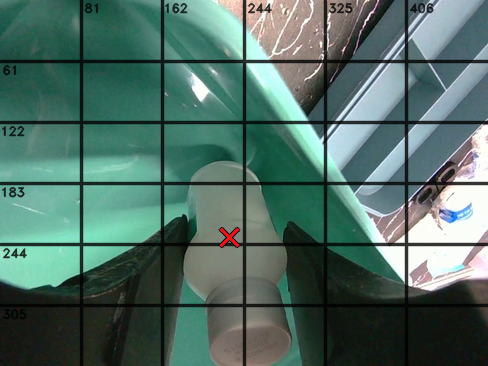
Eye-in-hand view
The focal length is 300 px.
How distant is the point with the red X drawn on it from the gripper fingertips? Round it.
0.04 m

